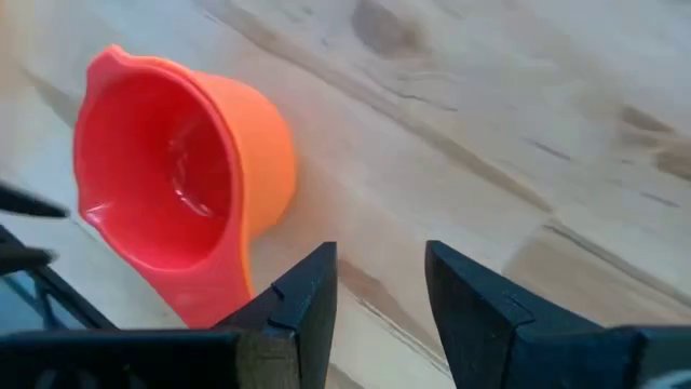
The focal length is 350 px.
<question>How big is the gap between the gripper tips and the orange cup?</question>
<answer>Approx. 0.123 m.</answer>
